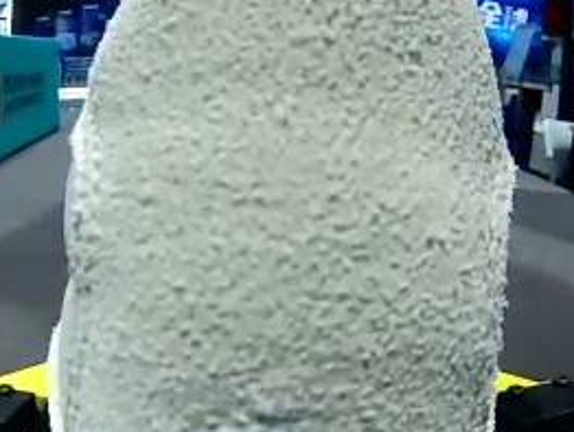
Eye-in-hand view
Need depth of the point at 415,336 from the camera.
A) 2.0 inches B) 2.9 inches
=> A)
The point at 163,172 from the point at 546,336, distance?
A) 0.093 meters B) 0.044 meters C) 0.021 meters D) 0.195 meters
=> D)
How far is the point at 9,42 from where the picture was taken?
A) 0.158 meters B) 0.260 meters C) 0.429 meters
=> C)
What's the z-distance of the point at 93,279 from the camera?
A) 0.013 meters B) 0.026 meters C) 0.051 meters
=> C)
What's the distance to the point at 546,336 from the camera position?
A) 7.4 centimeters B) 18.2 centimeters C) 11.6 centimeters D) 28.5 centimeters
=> B)
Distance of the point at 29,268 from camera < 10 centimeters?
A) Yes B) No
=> B)
